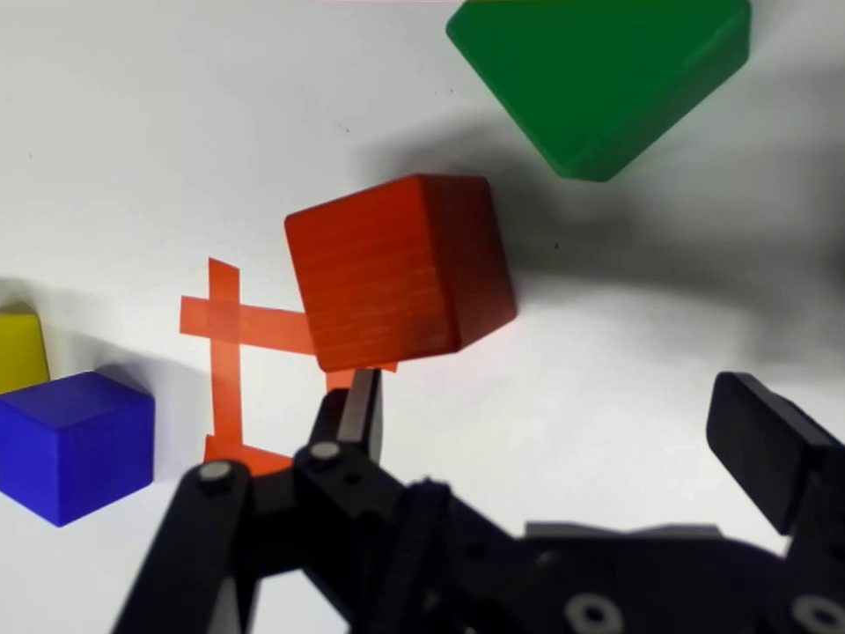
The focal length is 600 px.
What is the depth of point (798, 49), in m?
0.157
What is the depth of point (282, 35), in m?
0.230
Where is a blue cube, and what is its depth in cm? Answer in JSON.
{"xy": [72, 423], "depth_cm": 26.7}
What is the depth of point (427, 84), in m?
0.207
